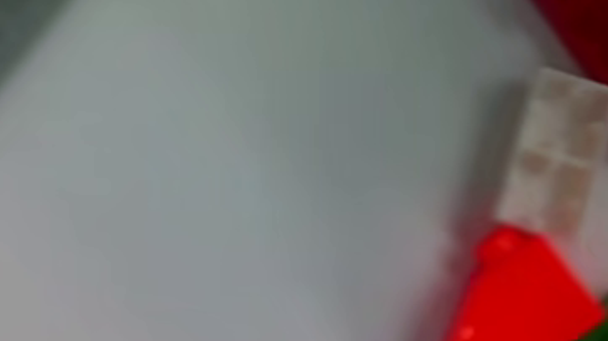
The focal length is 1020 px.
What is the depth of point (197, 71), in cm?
22.1
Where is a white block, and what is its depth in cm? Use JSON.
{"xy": [570, 111], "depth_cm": 20.4}
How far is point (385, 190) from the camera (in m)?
0.216
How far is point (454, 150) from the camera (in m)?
0.215
